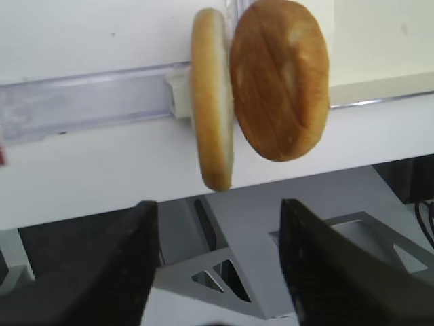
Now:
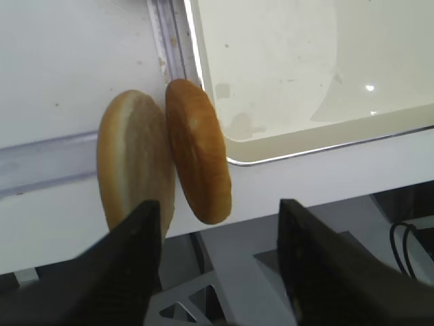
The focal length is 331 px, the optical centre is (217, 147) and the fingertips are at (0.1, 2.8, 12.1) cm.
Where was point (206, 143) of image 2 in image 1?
[311, 56]
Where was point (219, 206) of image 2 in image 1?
[312, 132]
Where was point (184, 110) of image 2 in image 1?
[281, 23]
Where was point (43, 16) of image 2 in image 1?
out of view
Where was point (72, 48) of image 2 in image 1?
out of view
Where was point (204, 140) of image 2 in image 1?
[309, 52]
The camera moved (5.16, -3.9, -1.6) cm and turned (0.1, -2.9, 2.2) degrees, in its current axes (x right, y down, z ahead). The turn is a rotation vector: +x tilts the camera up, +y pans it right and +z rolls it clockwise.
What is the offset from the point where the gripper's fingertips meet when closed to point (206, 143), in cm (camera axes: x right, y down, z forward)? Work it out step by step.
Same point in image 1: (311, 56)
Lens distortion: small
With the camera's turn undone = (311, 56) rotated by (-0.1, 2.9, -2.2) degrees = (326, 51)
Parallax in x = 326 − 206 = 120 px
Pixels from centre = 326 − 217 = 109 px
Depth = (focal length × move right − pixels from centre × move ahead) / parallax = (331 × 5.16 − 109 × (-1.6)) / 120 = (1707.96 − (-174.4)) / 120 = 1882.36 / 120 = 15.7 cm
Right of the camera = (x − centre x) × depth / focal length = (206 − 217) × 15.7 / 331 = -0.5 cm
Down from the camera = (y − centre y) × depth / focal length = (143 − 147) × 15.7 / 331 = -0.2 cm
From the fingertips = (right, down, depth) − fingertips = (-0.5, -0.2, 15.7) − (0.1, 2.8, 12.1) = (-0.6, -3.0, 3.6) cm
Between the fingers? no
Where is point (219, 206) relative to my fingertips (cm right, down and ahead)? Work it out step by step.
Same point in image 1: (312, 132)
Lens distortion: small
With the camera's turn undone = (312, 132) rotated by (-0.1, 2.9, -2.2) degrees = (330, 128)
Parallax in x = 330 − 219 = 111 px
Pixels from centre = 330 − 217 = 113 px
Depth = (focal length × move right − pixels from centre × move ahead) / parallax = (331 × 5.16 − 113 × (-1.6)) / 111 = (1707.96 − (-180.8)) / 111 = 1888.76 / 111 = 17.0 cm
Right of the camera = (x − centre x) × depth / focal length = (219 − 217) × 17.0 / 331 = 0.1 cm
Down from the camera = (y − centre y) × depth / focal length = (206 − 147) × 17.0 / 331 = 3.0 cm
From the fingertips = (right, down, depth) − fingertips = (0.1, 3.0, 17.0) − (0.1, 2.8, 12.1) = (0.0, 0.2, 4.9) cm
Between the fingers? no
